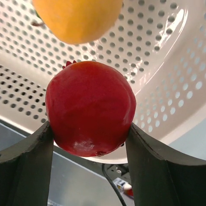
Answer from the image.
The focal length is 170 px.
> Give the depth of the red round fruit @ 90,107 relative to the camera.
About 4.3 inches.
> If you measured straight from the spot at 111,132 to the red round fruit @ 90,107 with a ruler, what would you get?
About 0.9 inches.
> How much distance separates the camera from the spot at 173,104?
About 7.0 inches.
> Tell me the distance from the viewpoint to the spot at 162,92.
About 7.8 inches.
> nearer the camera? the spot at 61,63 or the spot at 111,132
The spot at 111,132.
